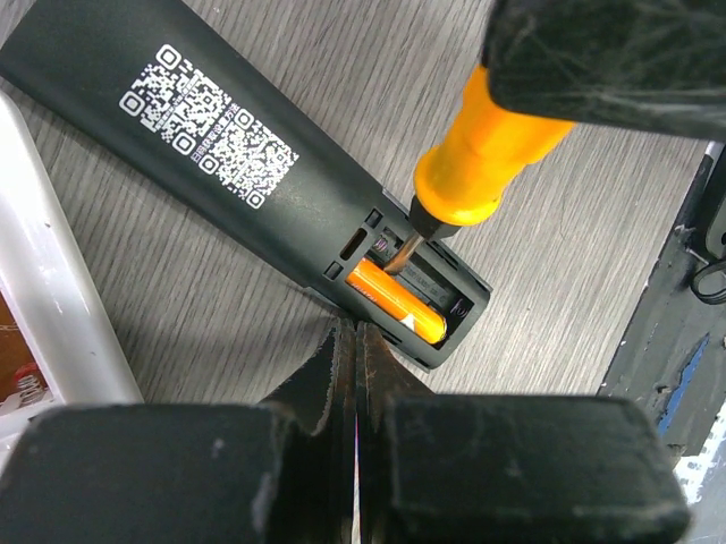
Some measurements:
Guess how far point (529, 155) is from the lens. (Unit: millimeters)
69 millimeters.
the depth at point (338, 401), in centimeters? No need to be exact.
8 centimeters.
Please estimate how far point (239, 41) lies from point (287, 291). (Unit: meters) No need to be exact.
0.07 meters.
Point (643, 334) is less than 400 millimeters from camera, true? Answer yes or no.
Yes.
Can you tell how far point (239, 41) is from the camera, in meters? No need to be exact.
0.12 meters.
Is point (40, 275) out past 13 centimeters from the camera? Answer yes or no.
No.
